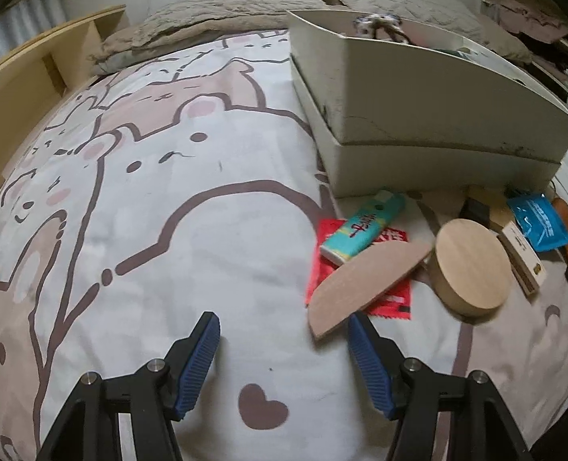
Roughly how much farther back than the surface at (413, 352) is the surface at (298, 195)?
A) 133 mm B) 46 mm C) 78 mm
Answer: C) 78 mm
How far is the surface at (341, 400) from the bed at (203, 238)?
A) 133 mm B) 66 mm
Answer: A) 133 mm
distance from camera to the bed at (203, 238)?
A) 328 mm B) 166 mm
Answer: B) 166 mm
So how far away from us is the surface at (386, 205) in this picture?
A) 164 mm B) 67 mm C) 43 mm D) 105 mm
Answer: A) 164 mm
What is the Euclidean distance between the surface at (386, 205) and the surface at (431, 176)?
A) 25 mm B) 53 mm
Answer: B) 53 mm
